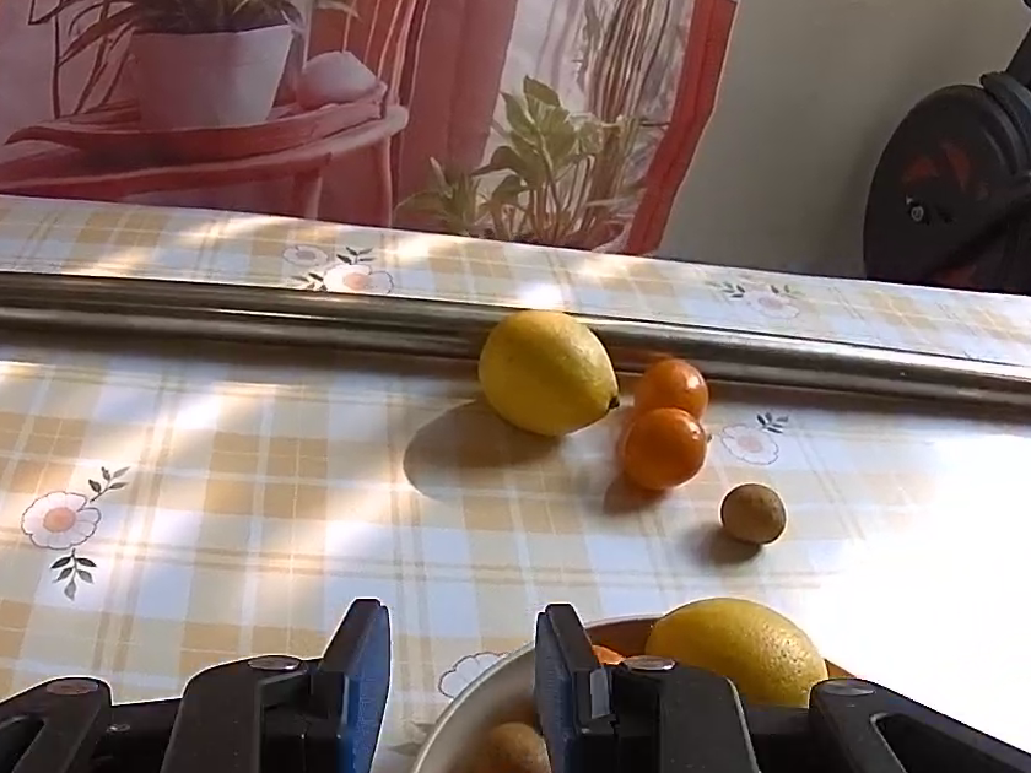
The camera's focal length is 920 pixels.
Prompt: If a loop walks image rows from top to bottom, which of the small brown fruit located at (750, 514) or the lemon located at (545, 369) does it hit last?
Response: the small brown fruit

Prompt: After swapping the positions of the small brown fruit located at (750, 514) and the lemon in an editor, which side of the small brown fruit located at (750, 514) is the lemon on, right or left?
Response: right

Prompt: Suppose the small brown fruit located at (750, 514) is dragged straight away from the lemon. Which way does it move in the camera's view, right or left?
Response: right

